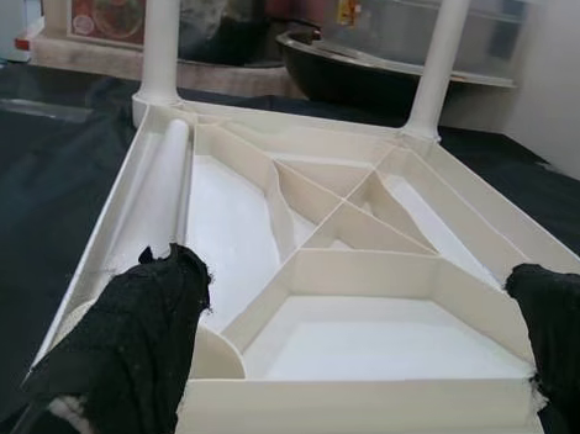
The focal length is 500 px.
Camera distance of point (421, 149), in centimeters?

61.5cm

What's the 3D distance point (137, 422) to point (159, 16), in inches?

21.5in

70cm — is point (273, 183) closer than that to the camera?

yep

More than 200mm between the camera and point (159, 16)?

yep

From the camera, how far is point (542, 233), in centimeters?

41.1cm

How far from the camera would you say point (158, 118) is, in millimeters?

560mm

